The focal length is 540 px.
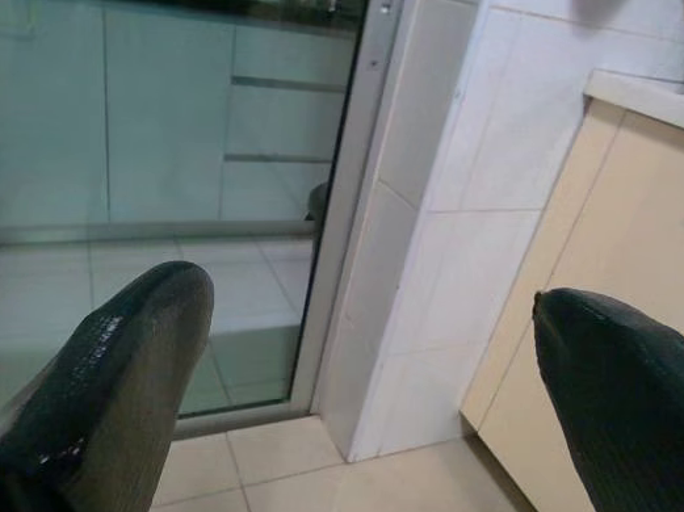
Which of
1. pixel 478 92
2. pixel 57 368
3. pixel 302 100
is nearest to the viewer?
pixel 57 368

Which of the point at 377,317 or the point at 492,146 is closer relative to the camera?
the point at 492,146

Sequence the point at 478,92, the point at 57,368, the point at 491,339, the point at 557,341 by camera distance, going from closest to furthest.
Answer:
the point at 57,368, the point at 557,341, the point at 478,92, the point at 491,339

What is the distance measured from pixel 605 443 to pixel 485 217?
796mm

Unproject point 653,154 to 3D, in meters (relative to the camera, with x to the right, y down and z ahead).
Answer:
(0.426, -0.139, 0.741)

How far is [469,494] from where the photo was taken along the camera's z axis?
1038 millimetres

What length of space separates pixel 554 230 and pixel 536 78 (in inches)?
9.99

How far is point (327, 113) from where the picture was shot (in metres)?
0.860

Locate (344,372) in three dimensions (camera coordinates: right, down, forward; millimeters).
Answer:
(4, 222, 1022)

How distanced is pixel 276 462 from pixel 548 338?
3.318ft

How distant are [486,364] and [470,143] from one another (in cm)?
45.7

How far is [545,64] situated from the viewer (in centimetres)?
74.7

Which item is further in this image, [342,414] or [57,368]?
[342,414]

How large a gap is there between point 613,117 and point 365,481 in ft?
2.486

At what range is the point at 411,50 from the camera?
78.7 cm

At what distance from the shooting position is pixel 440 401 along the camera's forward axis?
1.060 metres

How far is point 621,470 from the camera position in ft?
0.246

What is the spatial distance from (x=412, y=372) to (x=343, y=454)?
0.234 meters

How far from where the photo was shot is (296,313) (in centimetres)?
106.2

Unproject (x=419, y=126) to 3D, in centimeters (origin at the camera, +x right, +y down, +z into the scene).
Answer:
(11.2, -18.8, 78.4)

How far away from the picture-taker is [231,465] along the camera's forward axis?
99.8 cm

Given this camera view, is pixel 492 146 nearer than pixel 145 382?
No

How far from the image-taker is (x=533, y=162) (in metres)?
0.830
